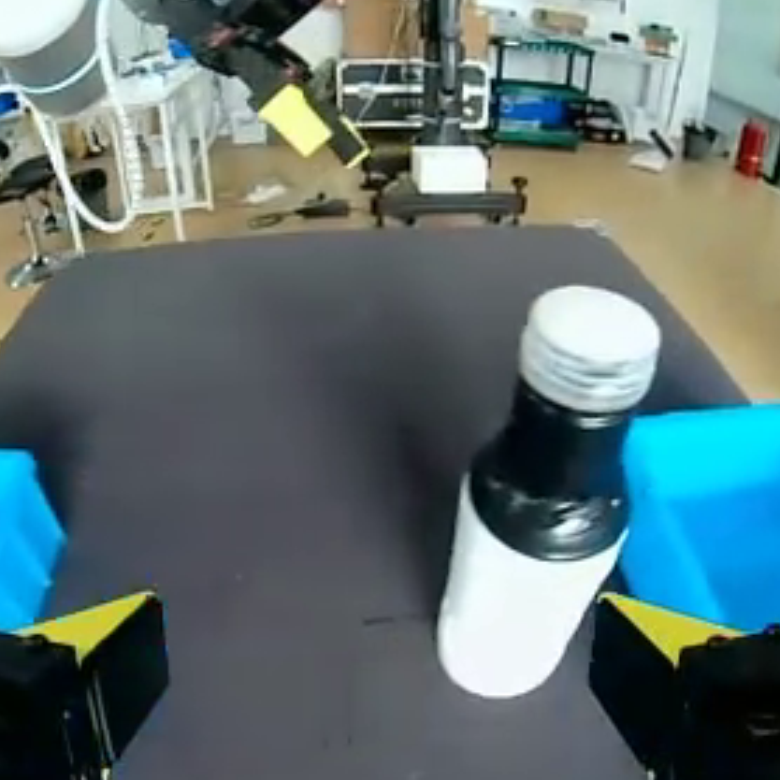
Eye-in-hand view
- Which vertical edge of the picture, right or left, is furthest from the bottle near 540,512?
A. left B. right
- A
- After the wrist spins the camera 360 degrees about its viewing axis, where does the bottle near 540,512 appear, left or right?
A. right B. left
- A
- To centre the cap near 590,343, which direction would be counterproductive to pan, left or right?
A. right B. left
- B
